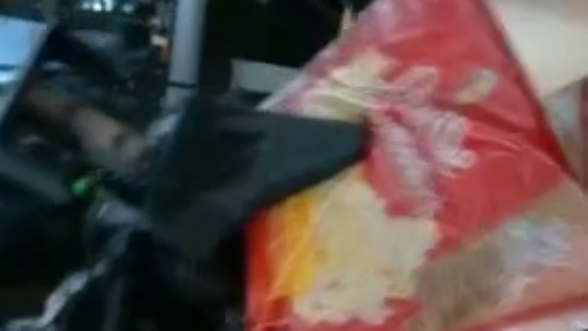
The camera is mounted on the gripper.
distance from the surface at x=346, y=262 to the surface at x=199, y=182 is roughly 77 mm
A string stretched from the surface at x=485, y=281 to the surface at x=216, y=68 would measure 860 mm.
The range from the camera to the surface at x=182, y=117 is 254 mm.
The depth of the surface at x=216, y=68 is 991 mm.
From where the picture was taken, the surface at x=199, y=182 is about 243 mm away.
The surface at x=346, y=262 sits 187 mm from the camera.
When the surface at x=485, y=281 and the surface at x=100, y=74 are compared by camera distance, the farther is the surface at x=100, y=74.
Along the camera's viewing axis, the surface at x=81, y=207 is 239 mm out.
